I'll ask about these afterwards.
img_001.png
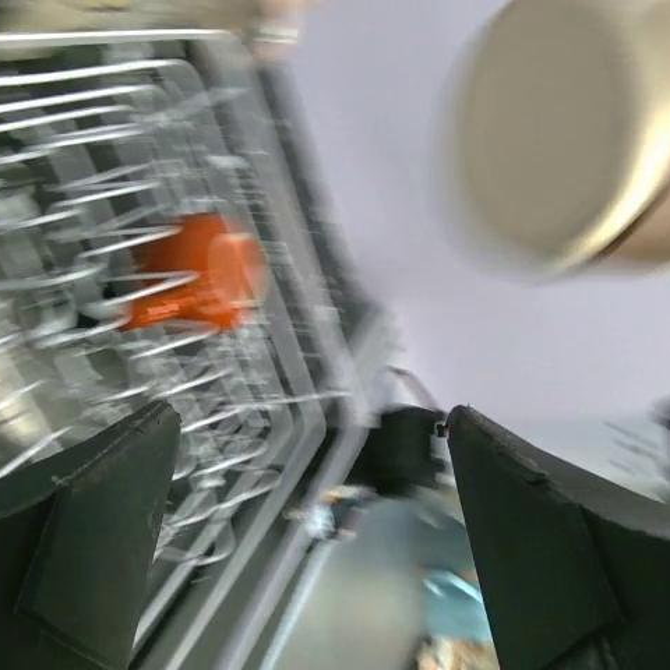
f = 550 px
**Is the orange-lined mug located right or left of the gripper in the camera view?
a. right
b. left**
b

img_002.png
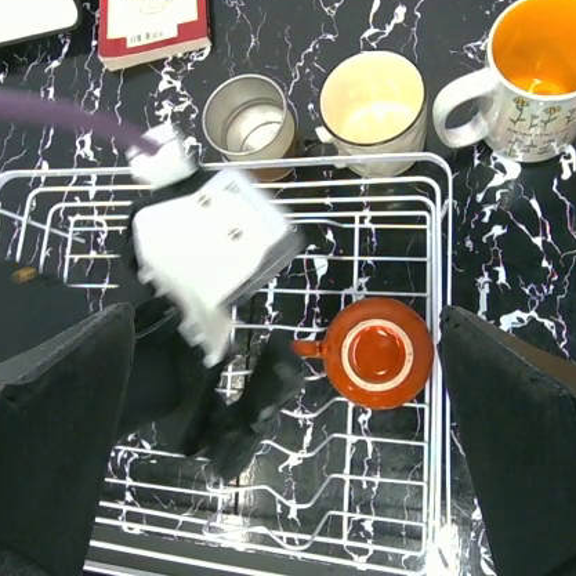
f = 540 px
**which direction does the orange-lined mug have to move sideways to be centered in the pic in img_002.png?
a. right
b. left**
b

